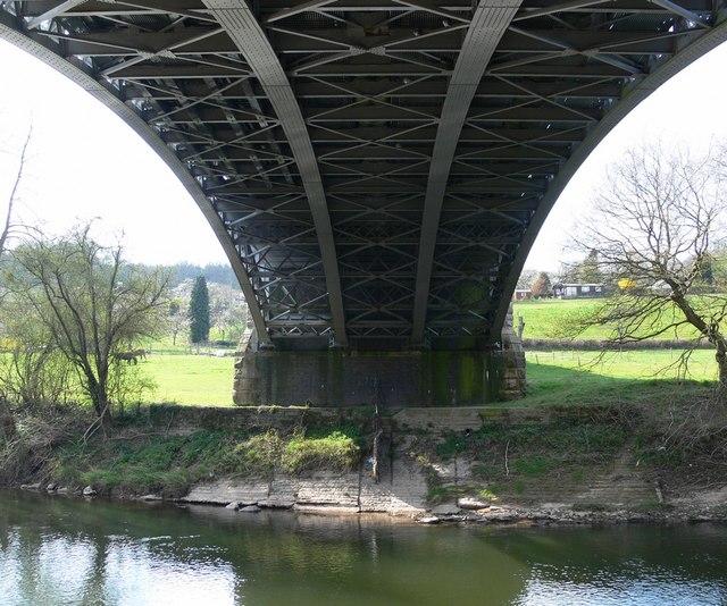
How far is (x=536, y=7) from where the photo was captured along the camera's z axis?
441 inches

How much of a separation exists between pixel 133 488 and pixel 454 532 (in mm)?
9872

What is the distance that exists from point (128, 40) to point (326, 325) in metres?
13.7

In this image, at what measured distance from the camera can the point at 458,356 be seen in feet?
85.6

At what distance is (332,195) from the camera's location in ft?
64.7

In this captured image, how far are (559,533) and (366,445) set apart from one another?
22.7 ft

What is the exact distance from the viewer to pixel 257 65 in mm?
12469

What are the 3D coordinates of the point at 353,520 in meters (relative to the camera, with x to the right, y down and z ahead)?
(-0.25, 5.64, 20.00)

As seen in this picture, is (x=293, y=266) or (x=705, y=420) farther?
(x=293, y=266)

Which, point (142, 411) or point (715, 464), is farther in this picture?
point (142, 411)

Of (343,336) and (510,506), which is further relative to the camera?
(343,336)

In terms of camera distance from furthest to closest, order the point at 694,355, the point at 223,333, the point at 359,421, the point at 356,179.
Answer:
the point at 223,333 → the point at 694,355 → the point at 359,421 → the point at 356,179

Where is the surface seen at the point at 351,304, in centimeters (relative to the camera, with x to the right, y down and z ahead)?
(-39, 6, 2553)

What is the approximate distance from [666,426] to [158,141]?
48.4 feet

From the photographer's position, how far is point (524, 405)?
23.8 metres

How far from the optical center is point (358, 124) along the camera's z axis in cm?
1703

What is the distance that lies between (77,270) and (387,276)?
34.2 ft

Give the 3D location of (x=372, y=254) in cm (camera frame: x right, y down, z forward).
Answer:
(26, -150, 2395)

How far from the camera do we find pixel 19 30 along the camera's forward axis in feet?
36.1

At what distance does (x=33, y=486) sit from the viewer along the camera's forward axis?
930 inches

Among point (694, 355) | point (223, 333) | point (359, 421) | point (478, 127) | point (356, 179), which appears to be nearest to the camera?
point (478, 127)

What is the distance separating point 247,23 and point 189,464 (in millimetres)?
15914

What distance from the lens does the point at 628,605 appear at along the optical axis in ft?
43.4
